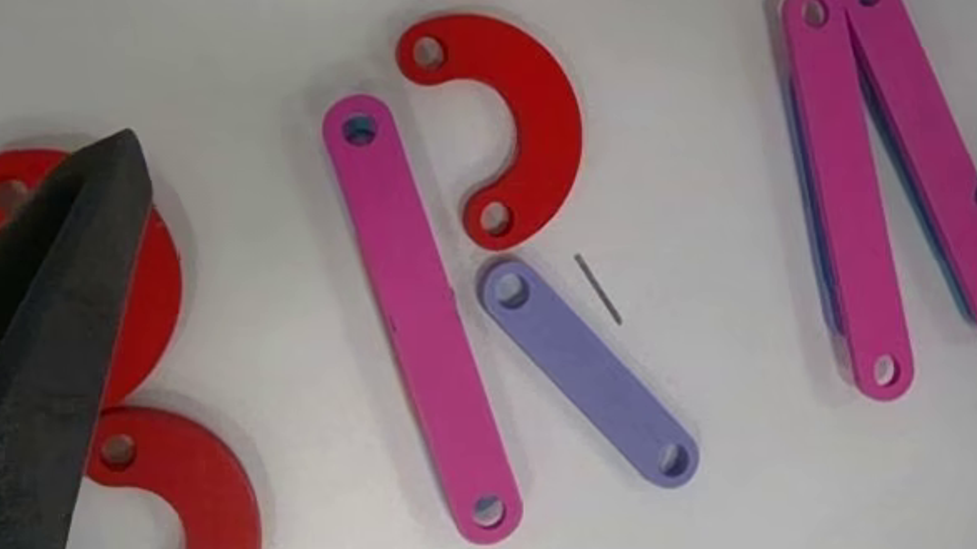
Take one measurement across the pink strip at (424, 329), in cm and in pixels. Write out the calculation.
True span ≈ 13.2 cm
Edge pixels: (347, 97), (495, 542)
Span in pixels = √((495 − 347)² + (542 − 97)²) = 469 px
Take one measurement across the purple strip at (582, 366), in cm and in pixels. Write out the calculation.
True span ≈ 9.1 cm
Edge pixels: (485, 263), (689, 478)
Span in pixels = √((689 − 485)² + (478 − 263)²) = 296 px
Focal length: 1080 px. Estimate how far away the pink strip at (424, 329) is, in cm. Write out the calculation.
Distance from the camera = focal length × true span ÷ span in pixels = 1080 × 13.2 ÷ 469 = 30.4 cm
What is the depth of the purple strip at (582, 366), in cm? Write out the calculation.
Distance from the camera = focal length × true span ÷ span in pixels = 1080 × 9.1 ÷ 296 = 33.2 cm
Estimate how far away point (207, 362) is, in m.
0.294
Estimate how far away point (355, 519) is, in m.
0.304
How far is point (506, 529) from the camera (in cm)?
30.5
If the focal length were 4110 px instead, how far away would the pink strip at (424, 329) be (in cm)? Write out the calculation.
Distance from the camera = focal length × true span ÷ span in pixels = 4110 × 13.2 ÷ 469 = 115.7 cm
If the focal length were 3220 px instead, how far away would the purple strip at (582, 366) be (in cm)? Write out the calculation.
Distance from the camera = focal length × true span ÷ span in pixels = 3220 × 9.1 ÷ 296 = 99.0 cm
